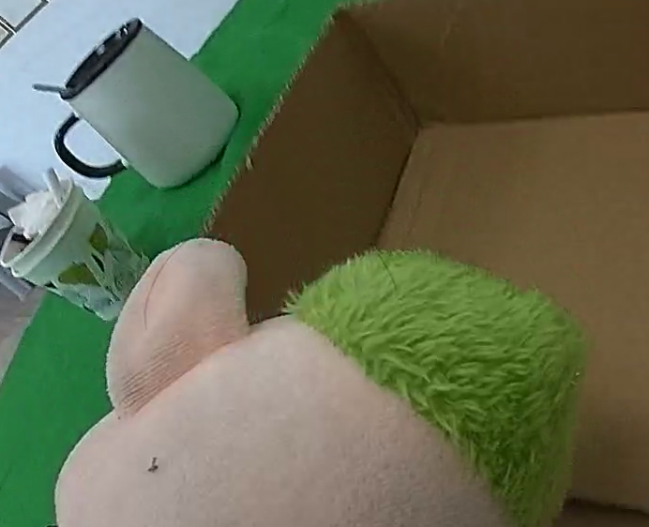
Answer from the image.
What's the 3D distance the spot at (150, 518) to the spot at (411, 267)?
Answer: 2.3 inches
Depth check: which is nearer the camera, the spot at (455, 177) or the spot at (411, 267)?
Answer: the spot at (411, 267)
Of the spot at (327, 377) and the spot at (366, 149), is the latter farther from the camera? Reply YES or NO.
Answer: YES
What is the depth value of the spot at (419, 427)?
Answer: 3.1 inches
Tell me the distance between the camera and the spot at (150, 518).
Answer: 2.9 inches
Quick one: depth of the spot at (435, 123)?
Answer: 9.7 inches
